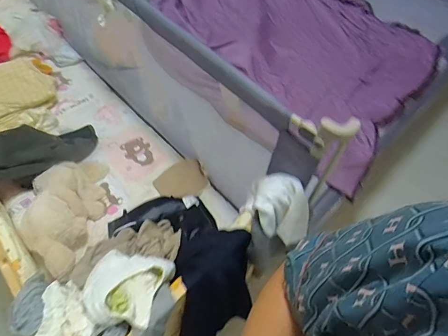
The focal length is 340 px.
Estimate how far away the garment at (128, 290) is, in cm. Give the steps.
Opposite edges: (87, 277), (173, 276)
Physical span ≈ 18.7 cm
Span in the image = √((173 - 87)² + (277 - 276)²) = 86 px
Distance = focal length · physical span / span in the image = 340 · 18.7 / 86 = 73.9 cm
